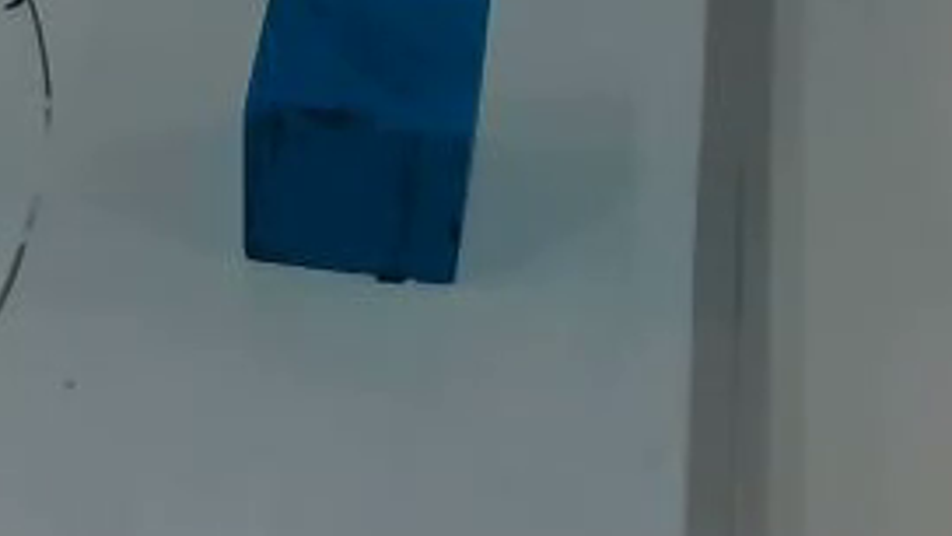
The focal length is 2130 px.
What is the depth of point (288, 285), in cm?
48.9
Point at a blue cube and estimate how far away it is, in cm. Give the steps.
Location: (365, 120)
Opposite edges: (245, 105), (474, 135)
Span in the image = sqrt((474 - 245)^2 + (135 - 105)^2) = 231 px
True span: about 4.9 cm
Depth = focal length * true span / span in the image = 2130 * 4.9 / 231 = 45.2 cm
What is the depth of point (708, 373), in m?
0.472
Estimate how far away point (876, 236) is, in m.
0.502
